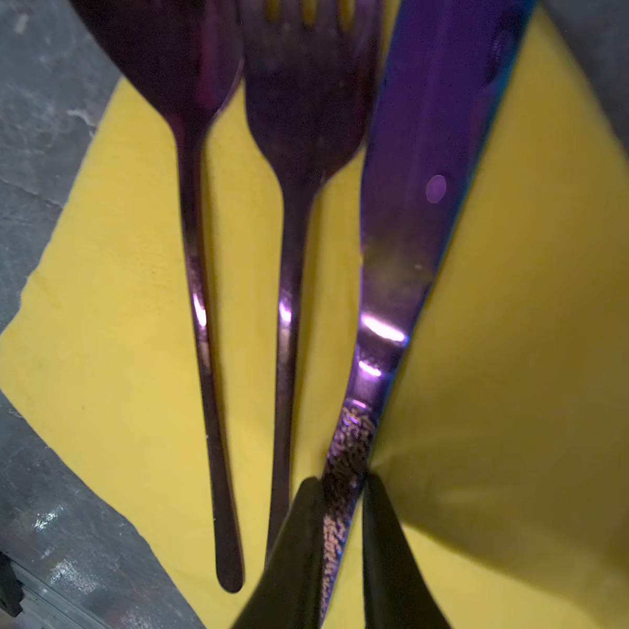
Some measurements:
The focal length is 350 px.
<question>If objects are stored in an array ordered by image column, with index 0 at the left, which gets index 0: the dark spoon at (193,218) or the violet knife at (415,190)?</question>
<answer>the dark spoon</answer>
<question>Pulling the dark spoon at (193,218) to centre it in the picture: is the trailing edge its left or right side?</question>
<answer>left</answer>
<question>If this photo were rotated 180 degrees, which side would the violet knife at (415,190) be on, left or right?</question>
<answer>left</answer>
